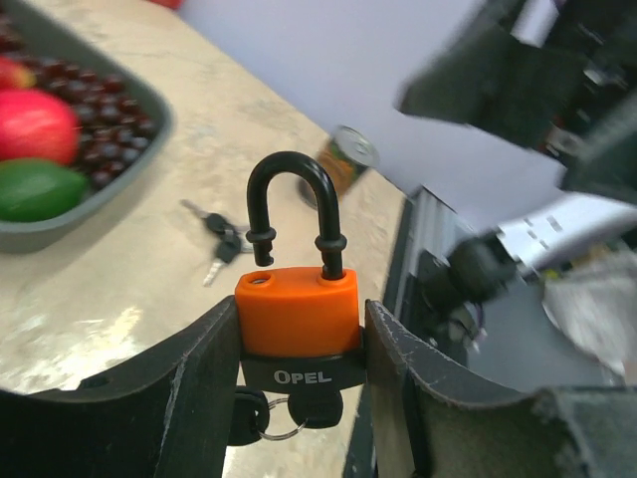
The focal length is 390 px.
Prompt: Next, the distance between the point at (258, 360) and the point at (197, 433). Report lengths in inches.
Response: About 1.7 in.

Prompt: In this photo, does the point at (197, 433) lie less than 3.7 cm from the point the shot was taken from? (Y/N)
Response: N.

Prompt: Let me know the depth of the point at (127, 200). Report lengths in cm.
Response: About 42.0 cm.

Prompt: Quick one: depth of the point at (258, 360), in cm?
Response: About 13.2 cm.

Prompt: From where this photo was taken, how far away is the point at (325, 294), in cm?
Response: About 12.6 cm.

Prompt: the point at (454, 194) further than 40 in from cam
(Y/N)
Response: N.

